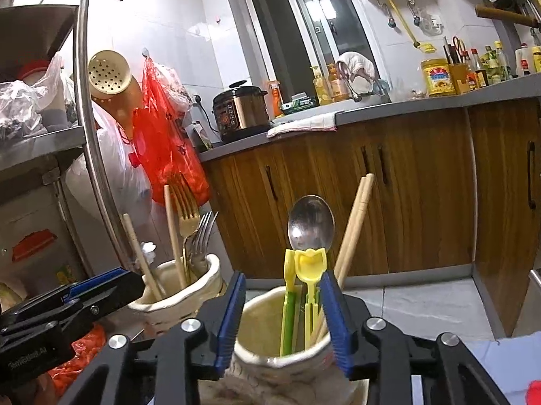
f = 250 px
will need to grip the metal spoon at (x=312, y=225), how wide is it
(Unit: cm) 3.6
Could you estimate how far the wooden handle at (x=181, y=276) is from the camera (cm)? 20.5
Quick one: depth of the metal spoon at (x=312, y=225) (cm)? 18.2
